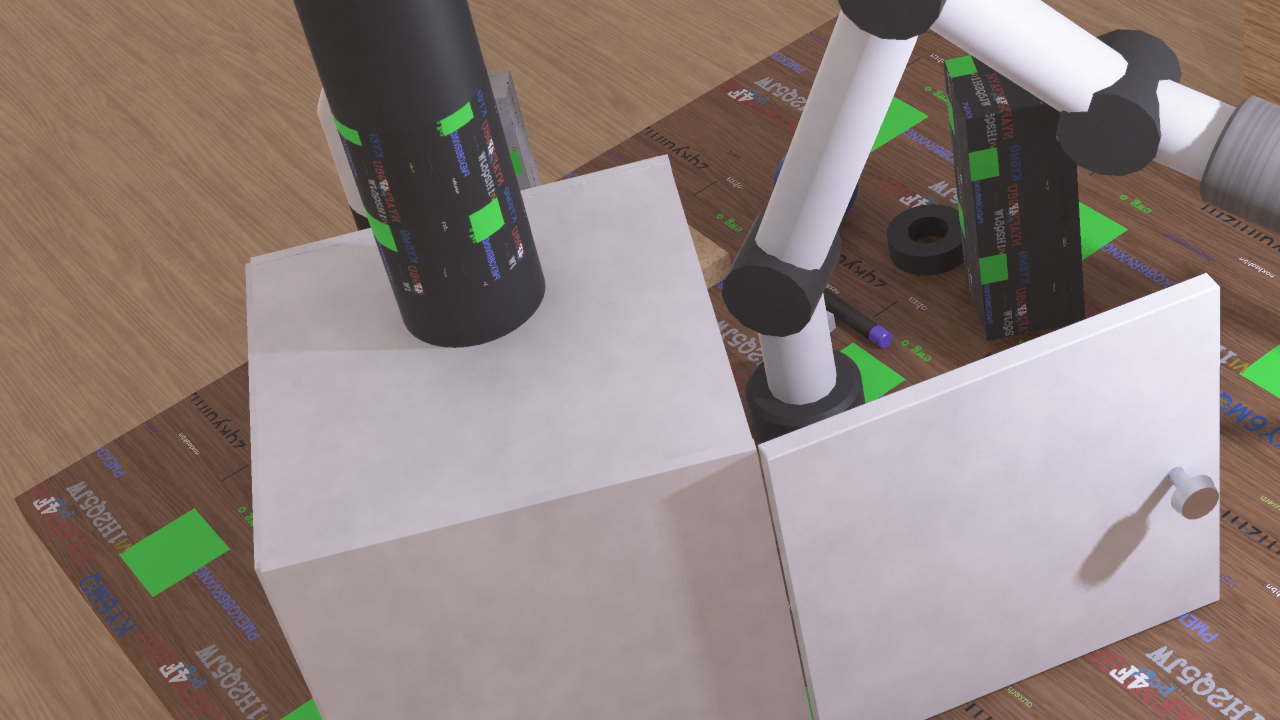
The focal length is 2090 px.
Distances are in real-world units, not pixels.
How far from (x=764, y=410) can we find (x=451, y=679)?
369mm

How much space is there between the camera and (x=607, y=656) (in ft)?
3.927

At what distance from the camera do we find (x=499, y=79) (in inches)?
61.63

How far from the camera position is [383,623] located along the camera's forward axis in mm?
1150

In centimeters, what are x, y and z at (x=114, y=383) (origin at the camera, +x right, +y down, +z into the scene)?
(-69.3, 3.1, 275.9)

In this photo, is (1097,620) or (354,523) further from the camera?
(1097,620)

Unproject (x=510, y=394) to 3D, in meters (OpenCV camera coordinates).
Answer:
(-0.073, 0.019, 1.180)

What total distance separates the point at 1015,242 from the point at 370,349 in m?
0.489

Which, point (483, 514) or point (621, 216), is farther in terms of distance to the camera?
point (621, 216)

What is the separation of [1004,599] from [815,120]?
31.2cm

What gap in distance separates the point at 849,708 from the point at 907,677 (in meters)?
0.039

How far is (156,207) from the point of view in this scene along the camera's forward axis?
3.043 m

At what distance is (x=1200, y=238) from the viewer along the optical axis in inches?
61.72

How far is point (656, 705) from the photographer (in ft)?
4.041

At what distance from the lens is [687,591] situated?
117.3cm

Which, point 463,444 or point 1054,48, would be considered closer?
point 463,444

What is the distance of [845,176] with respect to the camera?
131.1cm

